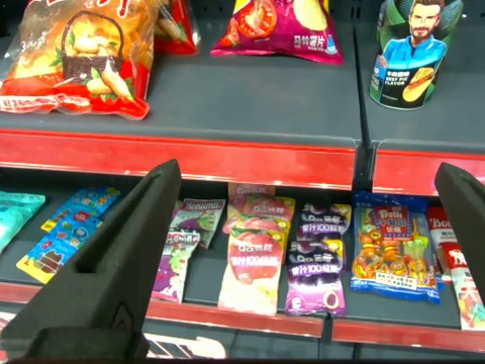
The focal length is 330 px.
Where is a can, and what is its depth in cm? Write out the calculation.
Pixel: (417, 21)
Endpoints: (378, 47), (443, 56)
Apparent size = √((443 − 378)² + (56 − 47)²) = 66 px
True size ≈ 5.9 cm
Depth = focal length × true size ÷ apparent size = 330 × 5.9 ÷ 66 = 29.5 cm
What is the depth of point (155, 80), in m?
0.400
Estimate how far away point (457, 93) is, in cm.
36.3
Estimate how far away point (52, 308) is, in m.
0.069
